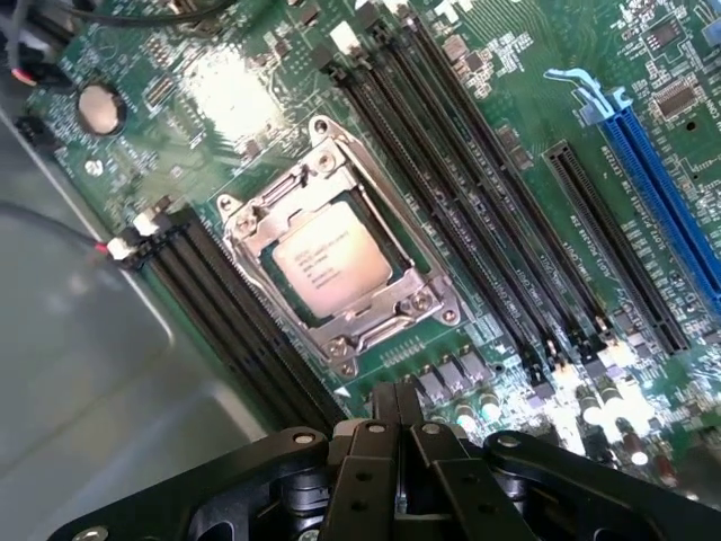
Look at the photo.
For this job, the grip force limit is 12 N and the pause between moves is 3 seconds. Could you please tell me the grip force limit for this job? 12 N
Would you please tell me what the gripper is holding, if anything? Nothing that can be seen
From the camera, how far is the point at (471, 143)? around 166 millimeters
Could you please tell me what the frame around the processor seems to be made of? It seems to be made of metal.
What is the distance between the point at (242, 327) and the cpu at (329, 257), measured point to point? around 62 millimeters
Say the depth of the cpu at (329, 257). around 189 millimeters
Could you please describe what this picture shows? A black robotic gripper is positioned over a green circuit board with a processor in a metal frame, long black slots and a blue slot.
